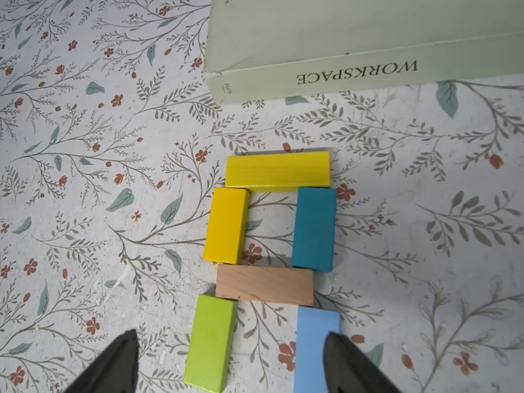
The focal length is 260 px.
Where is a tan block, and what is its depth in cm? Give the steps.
Position in the image: (244, 282)
Opposite edges: (217, 279), (312, 288)
Size in the image = √((312 − 217)² + (288 − 279)²) = 95 px
Actual size ≈ 7.5 cm
Depth = focal length × actual size ÷ size in the image = 260 × 7.5 ÷ 95 = 20.5 cm
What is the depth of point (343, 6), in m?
0.23
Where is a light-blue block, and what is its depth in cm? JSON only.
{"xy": [317, 323], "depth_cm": 18.7}
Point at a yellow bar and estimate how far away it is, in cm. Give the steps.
Position in the image: (278, 172)
Opposite edges: (225, 175), (329, 170)
Size in the image = √((329 − 225)² + (175 − 170)²) = 104 px
Actual size ≈ 8.9 cm
Depth = focal length × actual size ÷ size in the image = 260 × 8.9 ÷ 104 = 22.2 cm
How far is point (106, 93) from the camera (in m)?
0.34
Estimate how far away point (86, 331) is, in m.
0.25
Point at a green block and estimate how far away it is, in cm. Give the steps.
Position in the image: (207, 364)
Opposite edges: (190, 341), (230, 348)
Size in the image = √((230 − 190)² + (348 − 341)²) = 41 px
Actual size ≈ 3.2 cm
Depth = focal length × actual size ÷ size in the image = 260 × 3.2 ÷ 41 = 20.3 cm
